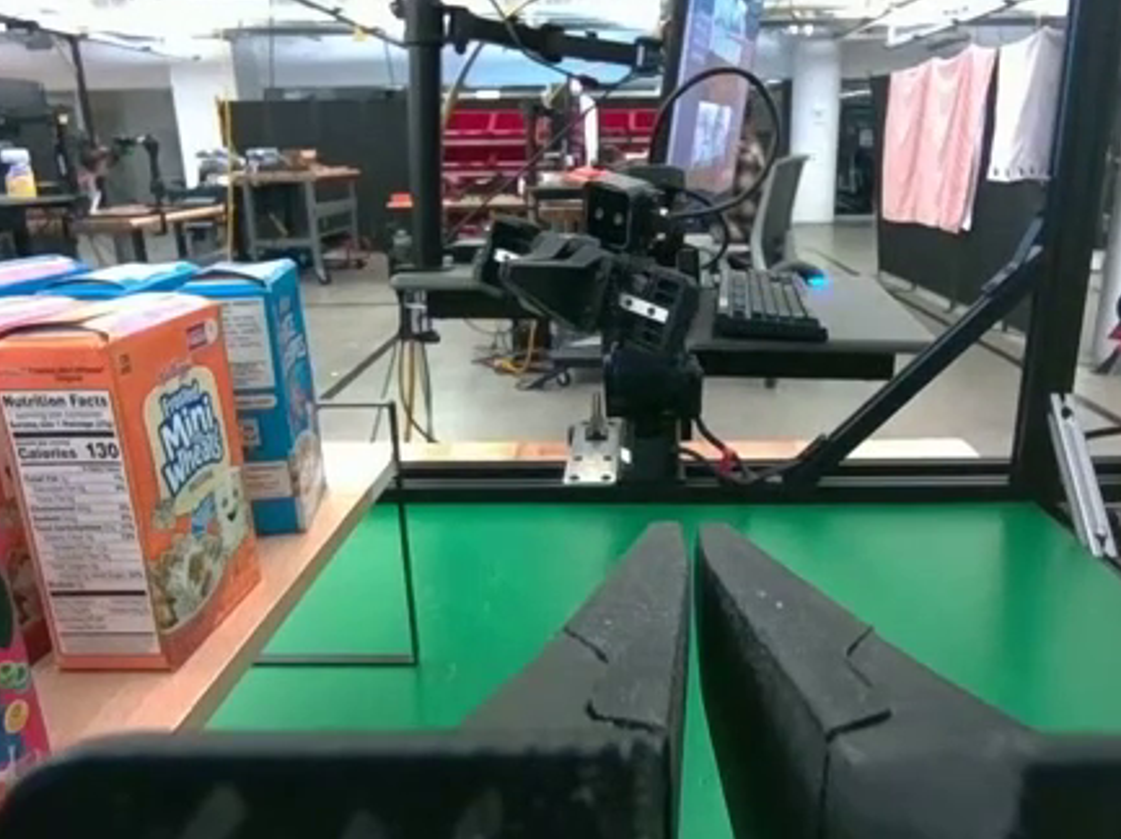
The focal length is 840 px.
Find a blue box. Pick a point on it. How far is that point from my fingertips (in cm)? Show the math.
Where the fingertips would meet: at (690, 558), depth: about 11.0 cm
Blue box: at (252, 288), depth: about 36.0 cm
Forward = object depth - fingertip depth = 36.0 - 11.0 = 25.0 cm
Right of the fingertips: about -16.5 cm
Down from the fingertips: about -7.2 cm
Straight-line distance = sqrt(forward^2 + right^2 + down^2) = sqrt(25.0^2 + (-16.5)^2 + (-7.2)^2) = 30.8 cm
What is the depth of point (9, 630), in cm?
22.0
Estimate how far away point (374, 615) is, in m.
0.608
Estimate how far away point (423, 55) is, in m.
1.187
